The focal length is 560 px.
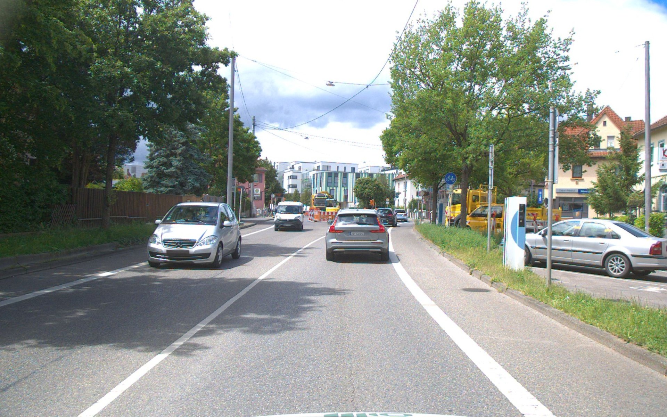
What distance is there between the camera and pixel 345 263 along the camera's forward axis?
15.6 meters

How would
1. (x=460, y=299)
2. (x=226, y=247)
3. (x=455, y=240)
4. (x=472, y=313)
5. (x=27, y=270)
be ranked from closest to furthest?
(x=472, y=313), (x=460, y=299), (x=27, y=270), (x=226, y=247), (x=455, y=240)

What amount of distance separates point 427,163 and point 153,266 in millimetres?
30283

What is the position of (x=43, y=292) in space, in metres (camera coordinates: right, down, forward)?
(-5.19, 1.46, 9.85)

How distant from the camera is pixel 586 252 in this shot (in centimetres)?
1516

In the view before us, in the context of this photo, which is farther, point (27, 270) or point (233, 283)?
point (27, 270)

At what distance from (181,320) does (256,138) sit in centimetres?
4893

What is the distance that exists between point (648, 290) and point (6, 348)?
11622 mm

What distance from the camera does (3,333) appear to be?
6.68 metres

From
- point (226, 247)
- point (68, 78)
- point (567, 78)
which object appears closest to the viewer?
point (226, 247)

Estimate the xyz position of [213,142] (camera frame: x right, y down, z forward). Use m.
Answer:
(-11.68, -5.50, 52.18)

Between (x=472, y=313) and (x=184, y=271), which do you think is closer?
(x=472, y=313)

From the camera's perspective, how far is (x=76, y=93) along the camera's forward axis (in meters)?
21.3

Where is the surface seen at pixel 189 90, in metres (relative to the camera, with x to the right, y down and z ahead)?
(-5.13, -3.76, 19.25)

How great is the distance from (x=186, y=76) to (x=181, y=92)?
273cm

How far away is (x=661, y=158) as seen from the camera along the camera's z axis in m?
35.9

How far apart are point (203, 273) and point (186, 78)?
10778 mm

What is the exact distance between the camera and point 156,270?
13.5 meters

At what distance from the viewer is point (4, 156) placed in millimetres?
20493

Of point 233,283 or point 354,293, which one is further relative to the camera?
point 233,283

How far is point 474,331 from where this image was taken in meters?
7.15

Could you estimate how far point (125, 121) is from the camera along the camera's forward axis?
677 inches

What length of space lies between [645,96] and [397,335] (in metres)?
31.6
